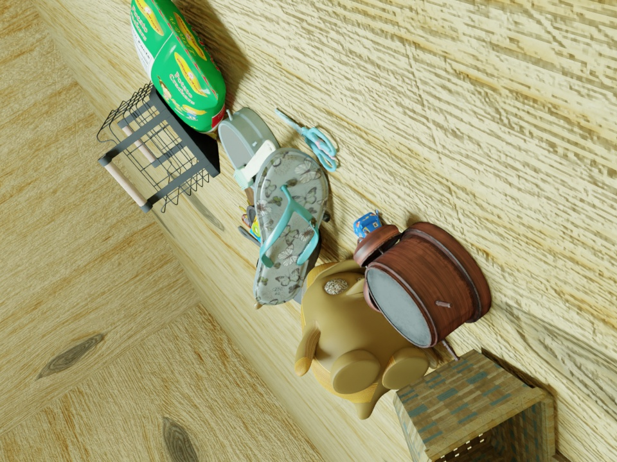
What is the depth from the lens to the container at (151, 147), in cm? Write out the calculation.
Opposite edges: (118, 107), (195, 191)
Actual size across the line of sight ≈ 19.2 cm
Apparent size = √((195 − 118)² + (191 − 107)²) = 114 px
Focal length ≈ 590 px
Distance = focal length × actual size / apparent size = 590 × 19.2 / 114 = 99.4 cm
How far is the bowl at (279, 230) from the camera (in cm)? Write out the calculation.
Opposite edges: (301, 205), (265, 266)
Actual size across the line of sight ≈ 11.0 cm
Apparent size = √((301 − 265)² + (266 − 205)²) = 71 px
Distance = focal length × actual size / apparent size = 590 × 11.0 / 71 = 91.4 cm
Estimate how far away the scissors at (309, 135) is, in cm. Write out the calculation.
Opposite edges: (278, 108), (334, 171)
Actual size across the line of sight ≈ 10.3 cm
Apparent size = √((334 − 278)² + (171 − 108)²) = 84 px
Distance = focal length × actual size / apparent size = 590 × 10.3 / 84 = 72.3 cm
